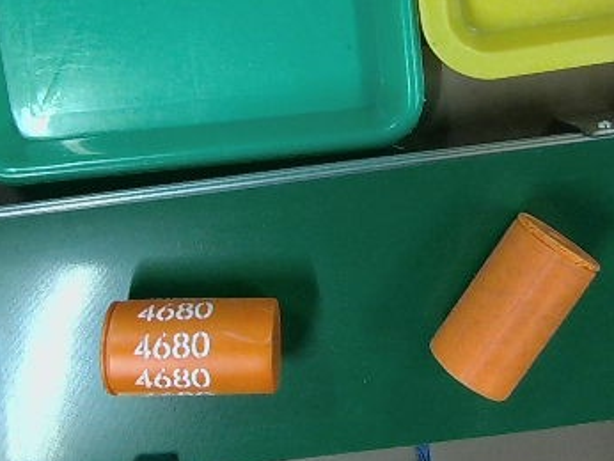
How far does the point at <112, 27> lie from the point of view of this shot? Estimated at 45.9 cm.
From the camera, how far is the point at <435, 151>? Roughly 42.4 cm.
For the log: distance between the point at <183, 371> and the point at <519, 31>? Somewhere around 25.3 cm.
